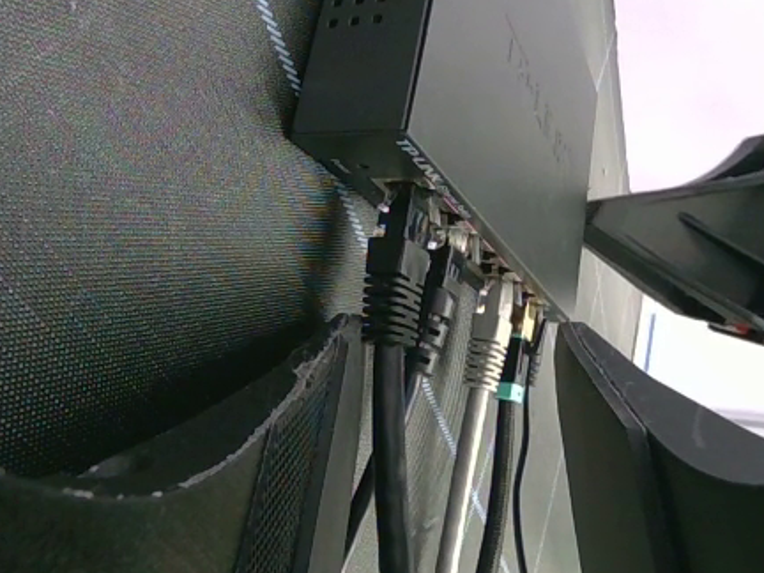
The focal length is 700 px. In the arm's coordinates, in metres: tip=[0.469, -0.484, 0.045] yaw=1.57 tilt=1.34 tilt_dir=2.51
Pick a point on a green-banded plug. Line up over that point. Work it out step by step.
Green-banded plug: at (517, 363)
Spot straight below the gripper: (425, 322)
Gap right in the image ≈ 0.074 m
Gap up in the image ≈ -0.020 m
Image right, in the arm's axes = (cos(yaw), sin(yaw)) = (cos(1.57), sin(1.57)) = (0.001, 1.000)
Image up, in the arm's axes = (-sin(yaw), cos(yaw)) = (-1.000, 0.001)
Move = gap right · image right + gap up · image up = 0.074 · (0.001, 1.000) + (-0.020) · (-1.000, 0.001) = (0.020, 0.074) m
New position = tip + move = (0.469, -0.484) + (0.020, 0.074) = (0.489, -0.410) m
Distance to move = √(0.020² + 0.074²) = 0.077 m
Lined up already (within 0.02 m)? 0.077 ≥ 0.02, so no
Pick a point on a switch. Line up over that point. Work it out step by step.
Switch: at (455, 7)
Spot straight below the gripper: (425, 322)
Gap right in the image ≈ -0.006 m (measured parallel to the ground, though from here the point appears right of the landing spot)
Gap up in the image ≈ 0.066 m
Image right, in the arm's axes = (cos(yaw), sin(yaw)) = (cos(1.57), sin(1.57)) = (0.001, 1.000)
Image up, in the arm's axes = (-sin(yaw), cos(yaw)) = (-1.000, 0.001)
Move = gap right · image right + gap up · image up = -0.006 · (0.001, 1.000) + 0.066 · (-1.000, 0.001) = (-0.066, -0.006) m
New position = tip + move = (0.469, -0.484) + (-0.066, -0.006) = (0.403, -0.490) m
Distance to move = √((-0.066)² + (-0.006)²) = 0.066 m
Lined up already (within 0.02 m)? 0.066 ≥ 0.02, so no
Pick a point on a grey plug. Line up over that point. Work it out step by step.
Grey plug: at (488, 340)
Spot straight below the gripper: (425, 322)
Gap right in the image ≈ 0.054 m
Gap up in the image ≈ -0.010 m
Image right, in the arm's axes = (cos(yaw), sin(yaw)) = (cos(1.57), sin(1.57)) = (0.001, 1.000)
Image up, in the arm's axes = (-sin(yaw), cos(yaw)) = (-1.000, 0.001)
Move = gap right · image right + gap up · image up = 0.054 · (0.001, 1.000) + (-0.010) · (-1.000, 0.001) = (0.010, 0.054) m
New position = tip + move = (0.469, -0.484) + (0.010, 0.054) = (0.479, -0.430) m
Distance to move = √(0.010² + 0.054²) = 0.055 m
Lined up already (within 0.02 m)? 0.055 ≥ 0.02, so no
